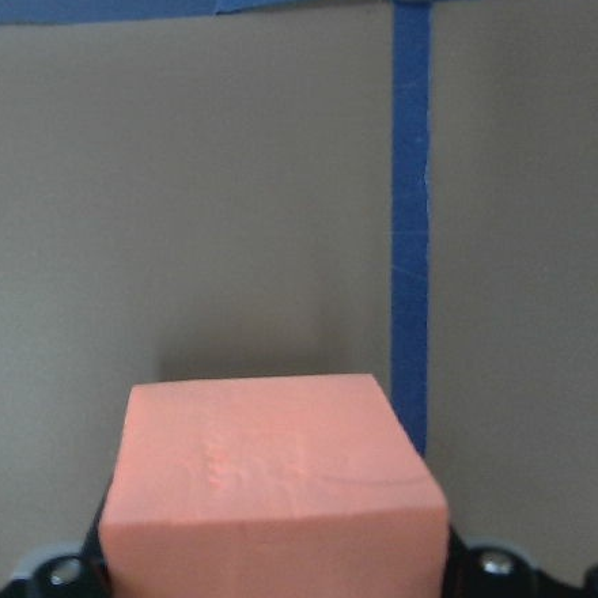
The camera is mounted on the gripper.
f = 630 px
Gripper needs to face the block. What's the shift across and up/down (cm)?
left: 0.3 / up: 2.0
